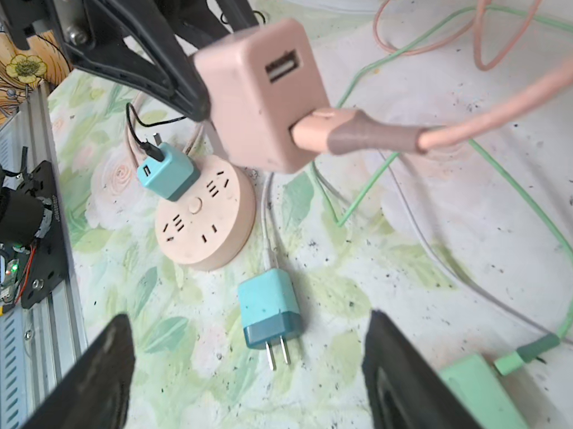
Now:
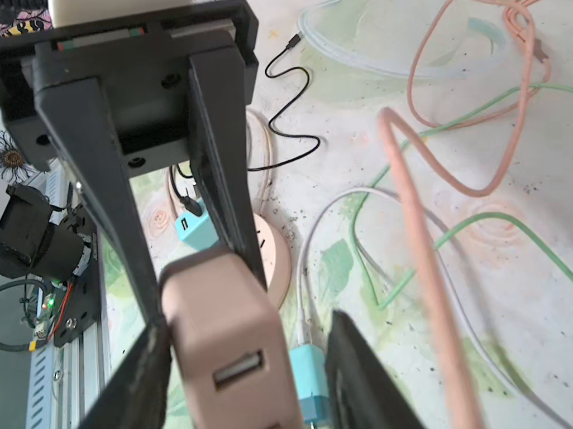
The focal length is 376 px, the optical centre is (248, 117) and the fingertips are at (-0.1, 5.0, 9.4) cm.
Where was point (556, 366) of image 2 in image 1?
[493, 257]
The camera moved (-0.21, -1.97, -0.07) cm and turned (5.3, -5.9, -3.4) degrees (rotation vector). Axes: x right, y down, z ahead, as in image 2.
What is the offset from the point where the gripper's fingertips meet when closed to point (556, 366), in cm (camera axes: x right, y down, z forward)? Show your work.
Match in image 1: (493, 257)
Lens distortion: small, but non-square pixels can throw off triangulation
Depth by eye: about 22.2 cm
Right of the camera: about 18.3 cm
Down from the camera: about 13.7 cm
From the fingertips = (right, down, depth) - fingertips = (18.3, 13.7, 22.2) - (-0.1, 5.0, 9.4) = (18.4, 8.7, 12.8) cm
Between the fingers? no
